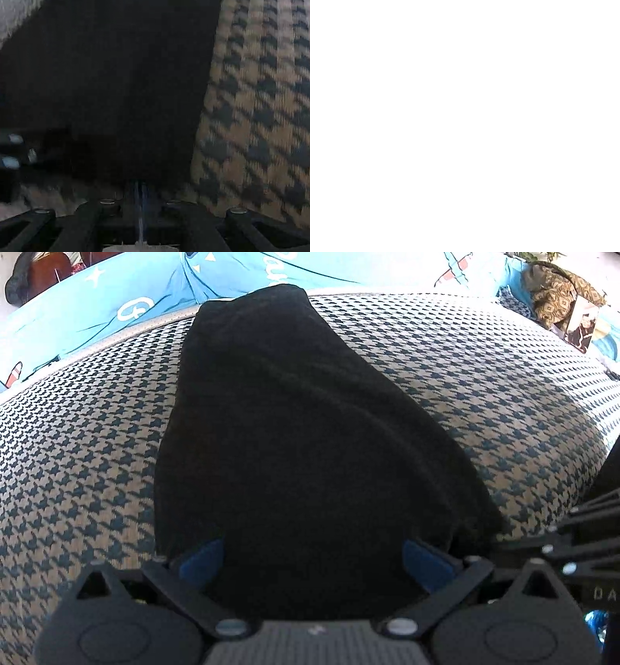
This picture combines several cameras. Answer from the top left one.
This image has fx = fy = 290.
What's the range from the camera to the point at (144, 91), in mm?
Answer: 193 mm
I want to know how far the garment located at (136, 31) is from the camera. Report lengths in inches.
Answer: 9.4 in
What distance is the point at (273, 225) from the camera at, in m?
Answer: 0.079 m
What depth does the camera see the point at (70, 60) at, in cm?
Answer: 24.2 cm
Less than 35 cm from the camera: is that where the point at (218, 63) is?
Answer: Yes
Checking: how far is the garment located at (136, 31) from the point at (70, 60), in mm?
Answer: 60 mm
